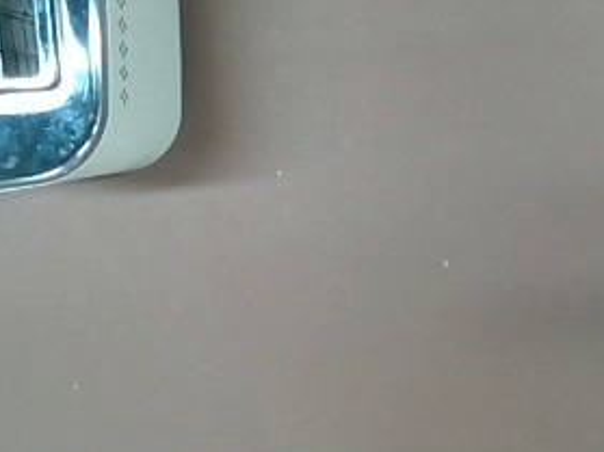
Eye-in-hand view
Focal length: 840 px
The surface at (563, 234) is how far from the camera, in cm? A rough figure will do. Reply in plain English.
In this image, the depth of the surface at (563, 234) is roughly 60 centimetres.
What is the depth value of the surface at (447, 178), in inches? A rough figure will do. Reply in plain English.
The surface at (447, 178) lies at roughly 24 inches from the camera.
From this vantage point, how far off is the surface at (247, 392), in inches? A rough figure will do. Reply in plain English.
The depth of the surface at (247, 392) is 25 inches.
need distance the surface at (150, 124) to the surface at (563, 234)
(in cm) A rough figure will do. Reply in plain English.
The surface at (150, 124) and the surface at (563, 234) are 30 centimetres apart.
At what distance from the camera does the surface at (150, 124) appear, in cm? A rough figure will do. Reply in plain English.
In this image, the depth of the surface at (150, 124) is roughly 54 centimetres.
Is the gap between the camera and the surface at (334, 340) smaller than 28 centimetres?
no
